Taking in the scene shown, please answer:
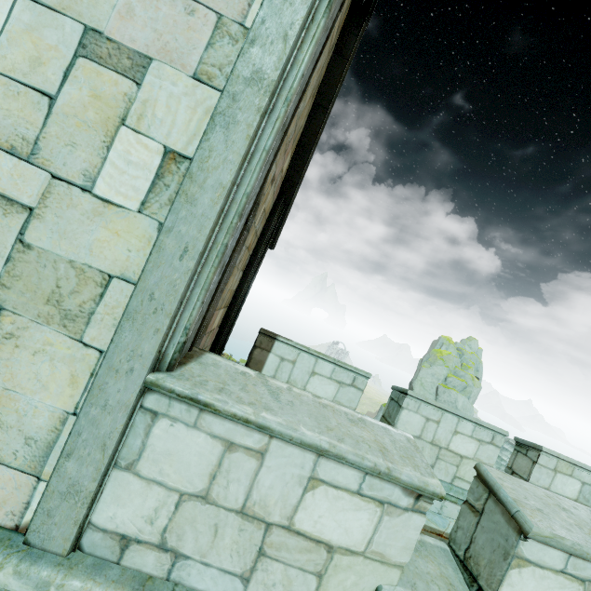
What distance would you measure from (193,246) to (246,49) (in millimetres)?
1288

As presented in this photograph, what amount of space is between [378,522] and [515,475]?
612cm

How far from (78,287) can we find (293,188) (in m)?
6.06

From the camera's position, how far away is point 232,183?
1907 millimetres

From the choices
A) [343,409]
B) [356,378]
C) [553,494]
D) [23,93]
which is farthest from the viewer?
[356,378]

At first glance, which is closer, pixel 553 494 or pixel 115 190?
pixel 115 190

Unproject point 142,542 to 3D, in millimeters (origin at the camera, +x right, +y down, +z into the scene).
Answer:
(-1006, 1623, 1962)

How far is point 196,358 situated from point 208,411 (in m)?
0.51

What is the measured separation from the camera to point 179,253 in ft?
6.14

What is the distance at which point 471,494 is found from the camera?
2.70 meters

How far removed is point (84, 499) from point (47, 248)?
158 cm

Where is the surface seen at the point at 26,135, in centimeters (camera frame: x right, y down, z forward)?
(-166, -99, 184)

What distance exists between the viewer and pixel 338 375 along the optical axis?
5.51m

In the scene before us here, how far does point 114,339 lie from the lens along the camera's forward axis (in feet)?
6.06

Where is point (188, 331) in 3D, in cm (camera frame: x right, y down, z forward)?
(-72, 24, 201)

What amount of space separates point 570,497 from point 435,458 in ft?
9.89

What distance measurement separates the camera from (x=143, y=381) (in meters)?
1.87

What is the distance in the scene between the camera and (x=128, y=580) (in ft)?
6.18

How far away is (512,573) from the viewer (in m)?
2.19

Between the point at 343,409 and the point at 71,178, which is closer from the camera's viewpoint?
the point at 71,178

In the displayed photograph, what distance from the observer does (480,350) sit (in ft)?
193

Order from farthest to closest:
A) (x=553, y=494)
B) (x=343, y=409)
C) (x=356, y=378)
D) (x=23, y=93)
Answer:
1. (x=356, y=378)
2. (x=553, y=494)
3. (x=343, y=409)
4. (x=23, y=93)

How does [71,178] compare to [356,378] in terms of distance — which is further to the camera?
[356,378]
